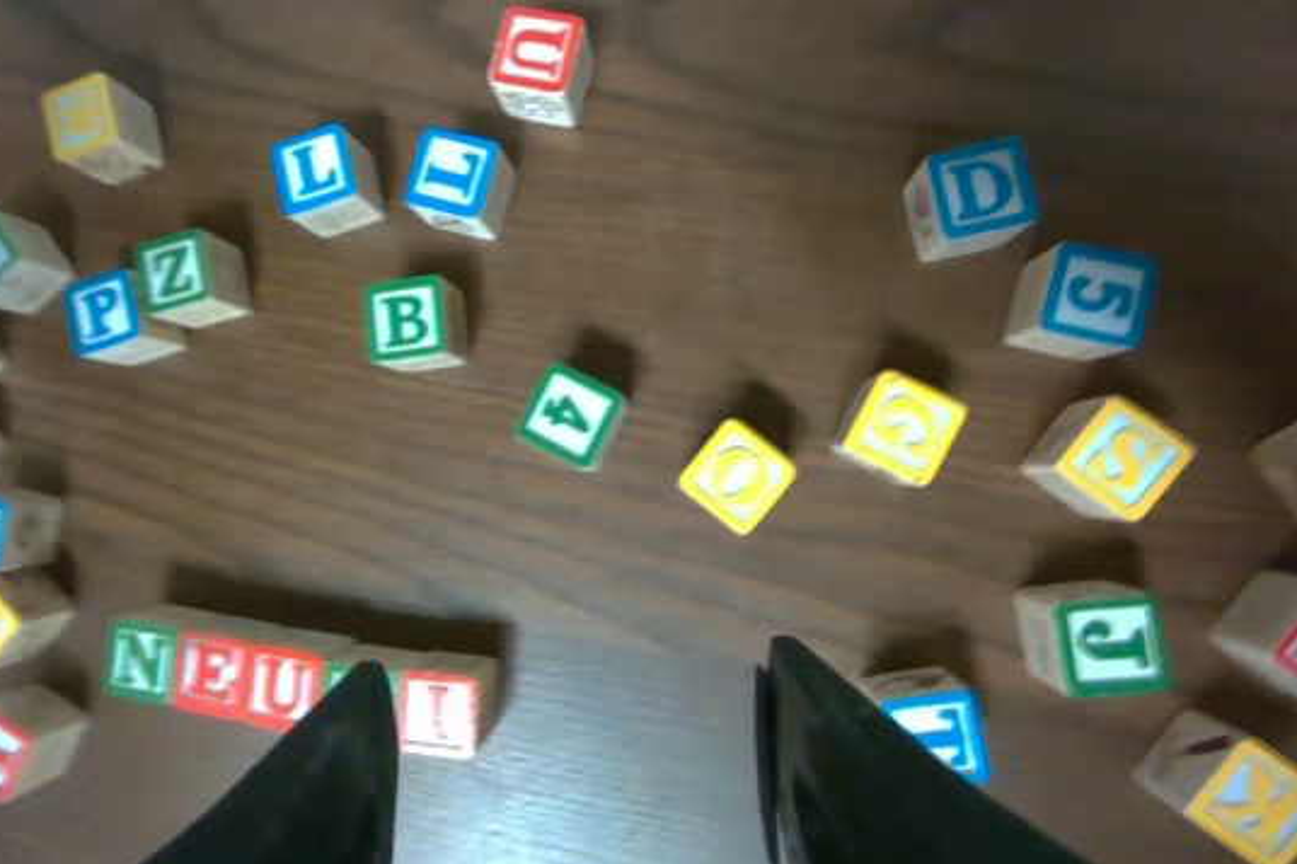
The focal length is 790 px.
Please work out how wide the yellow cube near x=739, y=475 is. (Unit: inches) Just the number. 1.2
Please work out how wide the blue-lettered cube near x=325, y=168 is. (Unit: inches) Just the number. 1.5
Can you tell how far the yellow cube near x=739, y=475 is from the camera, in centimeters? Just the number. 26.8
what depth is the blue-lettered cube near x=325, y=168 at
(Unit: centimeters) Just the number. 30.1
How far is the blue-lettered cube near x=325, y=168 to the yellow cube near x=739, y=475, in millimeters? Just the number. 193
